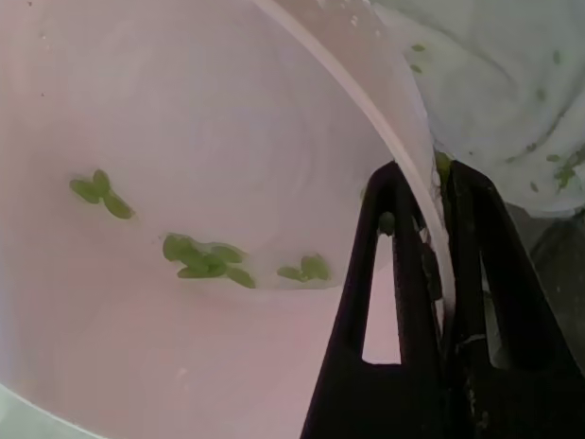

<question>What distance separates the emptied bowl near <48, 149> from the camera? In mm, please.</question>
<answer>157mm</answer>
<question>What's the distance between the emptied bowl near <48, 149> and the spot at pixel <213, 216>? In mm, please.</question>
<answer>43mm</answer>
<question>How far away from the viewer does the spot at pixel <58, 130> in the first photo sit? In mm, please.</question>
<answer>156mm</answer>
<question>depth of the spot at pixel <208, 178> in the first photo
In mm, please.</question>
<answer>166mm</answer>
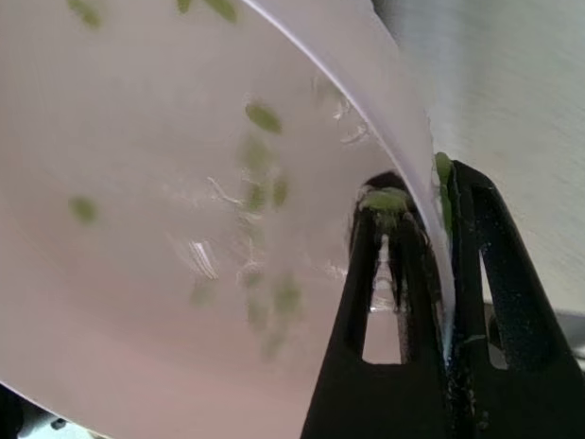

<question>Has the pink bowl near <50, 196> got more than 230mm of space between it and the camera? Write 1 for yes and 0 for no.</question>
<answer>0</answer>
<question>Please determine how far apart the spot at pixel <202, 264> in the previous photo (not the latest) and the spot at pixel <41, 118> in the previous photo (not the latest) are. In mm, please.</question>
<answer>55mm</answer>
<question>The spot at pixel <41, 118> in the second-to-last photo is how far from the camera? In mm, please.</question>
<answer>153mm</answer>
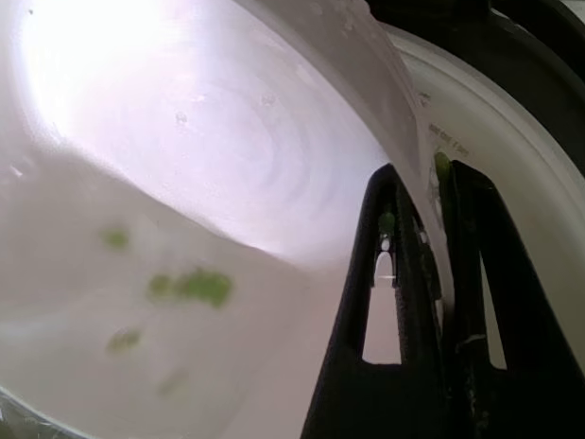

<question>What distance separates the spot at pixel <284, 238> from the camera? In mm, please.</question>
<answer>161mm</answer>
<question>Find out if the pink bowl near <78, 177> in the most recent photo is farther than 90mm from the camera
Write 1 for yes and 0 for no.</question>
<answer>1</answer>
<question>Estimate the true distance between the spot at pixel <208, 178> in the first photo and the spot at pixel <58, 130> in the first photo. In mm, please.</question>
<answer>37mm</answer>
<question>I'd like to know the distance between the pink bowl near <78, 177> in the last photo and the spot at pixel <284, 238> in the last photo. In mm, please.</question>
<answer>53mm</answer>
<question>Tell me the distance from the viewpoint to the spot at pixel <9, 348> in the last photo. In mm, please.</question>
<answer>144mm</answer>
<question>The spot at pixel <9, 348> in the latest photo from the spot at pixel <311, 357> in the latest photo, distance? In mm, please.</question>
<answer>67mm</answer>
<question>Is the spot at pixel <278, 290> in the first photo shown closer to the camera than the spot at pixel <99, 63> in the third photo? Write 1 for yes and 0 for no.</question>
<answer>0</answer>
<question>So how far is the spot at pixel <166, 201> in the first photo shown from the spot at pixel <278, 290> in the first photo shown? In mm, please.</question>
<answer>39mm</answer>
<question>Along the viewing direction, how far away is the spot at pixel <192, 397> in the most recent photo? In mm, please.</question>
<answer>150mm</answer>
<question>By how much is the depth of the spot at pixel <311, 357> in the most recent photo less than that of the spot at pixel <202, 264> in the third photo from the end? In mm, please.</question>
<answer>24mm</answer>
